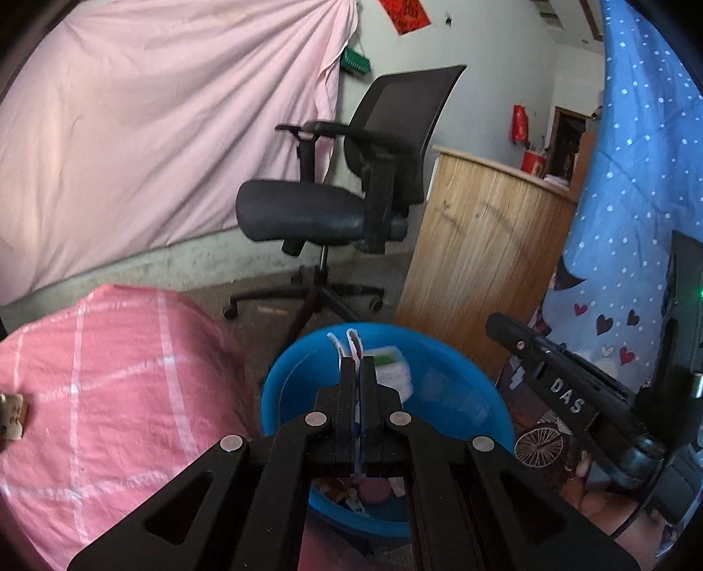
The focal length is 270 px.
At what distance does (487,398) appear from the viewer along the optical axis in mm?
282

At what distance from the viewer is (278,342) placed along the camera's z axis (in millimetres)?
939

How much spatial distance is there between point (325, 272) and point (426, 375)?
616 millimetres

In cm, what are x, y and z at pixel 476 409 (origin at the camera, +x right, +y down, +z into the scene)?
(15.3, 13.9, 28.7)

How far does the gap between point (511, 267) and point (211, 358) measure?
22.56 inches

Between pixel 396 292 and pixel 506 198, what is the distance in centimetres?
89.2

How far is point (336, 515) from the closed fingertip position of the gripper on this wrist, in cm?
12.3

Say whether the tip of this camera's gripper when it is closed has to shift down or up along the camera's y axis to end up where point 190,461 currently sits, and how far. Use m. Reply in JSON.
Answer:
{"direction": "down", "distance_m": 0.068}

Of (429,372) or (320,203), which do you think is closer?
(429,372)

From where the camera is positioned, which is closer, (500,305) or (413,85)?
(500,305)

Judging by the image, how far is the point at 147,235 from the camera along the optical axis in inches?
31.70

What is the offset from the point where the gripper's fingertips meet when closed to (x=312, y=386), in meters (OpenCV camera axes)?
(-0.047, 0.071, 0.173)

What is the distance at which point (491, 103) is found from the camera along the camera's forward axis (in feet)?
4.95

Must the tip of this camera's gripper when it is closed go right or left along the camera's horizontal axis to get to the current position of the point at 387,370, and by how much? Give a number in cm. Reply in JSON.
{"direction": "right", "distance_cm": 1.9}

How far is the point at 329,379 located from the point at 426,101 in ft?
2.29

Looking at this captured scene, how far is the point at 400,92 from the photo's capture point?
2.172 ft

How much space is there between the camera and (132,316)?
0.21m

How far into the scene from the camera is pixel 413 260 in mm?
731

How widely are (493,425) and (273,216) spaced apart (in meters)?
0.55

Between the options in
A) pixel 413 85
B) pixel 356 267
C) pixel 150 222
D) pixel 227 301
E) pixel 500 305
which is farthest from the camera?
pixel 356 267

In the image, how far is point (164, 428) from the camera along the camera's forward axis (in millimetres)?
134

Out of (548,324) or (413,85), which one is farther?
(413,85)

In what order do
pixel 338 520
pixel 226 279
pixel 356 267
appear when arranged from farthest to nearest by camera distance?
pixel 356 267
pixel 226 279
pixel 338 520

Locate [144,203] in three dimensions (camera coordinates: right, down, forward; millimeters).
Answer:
(-775, -348, 740)

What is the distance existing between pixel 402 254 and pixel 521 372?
4.829ft

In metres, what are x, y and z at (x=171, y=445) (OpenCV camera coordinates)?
(-0.118, 0.097, 0.126)

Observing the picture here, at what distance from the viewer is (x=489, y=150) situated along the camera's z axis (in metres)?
1.79
